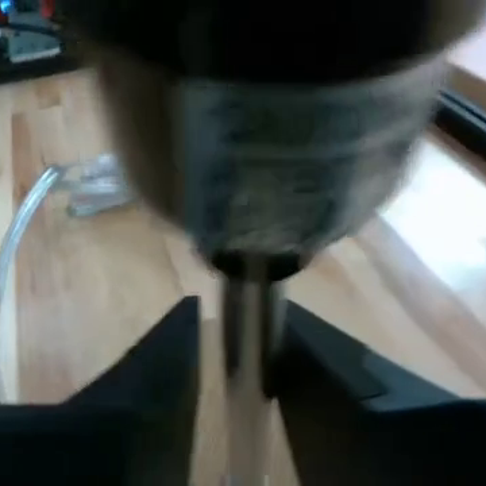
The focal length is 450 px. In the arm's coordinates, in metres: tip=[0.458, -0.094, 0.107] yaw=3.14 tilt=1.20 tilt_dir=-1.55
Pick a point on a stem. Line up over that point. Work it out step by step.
Stem: at (245, 324)
Going straight down, the gripper lands at: (246, 476)
Error right in the image ≈ -0.002 m
Error up in the image ≈ -0.016 m, ignoring height (the point only appears above the landing spot because of the viewpoint)
Image right, in the arm's axes = (cos(yaw), sin(yaw)) = (cos(3.14), sin(3.14)) = (-1.000, 0.002)
Image up, in the arm's axes = (-sin(yaw), cos(yaw)) = (-0.002, -1.000)
Move = error right · image right + error up · image up = -0.002 · (-1.000, 0.002) + (-0.016) · (-0.002, -1.000) = (0.002, 0.016) m
New position = tip + move = (0.458, -0.094) + (0.002, 0.016) = (0.460, -0.078) m
Distance to move = √(0.002² + 0.016²) = 0.016 m
Lined up before the move (within 0.02 m)? 0.016 < 0.02, so yes
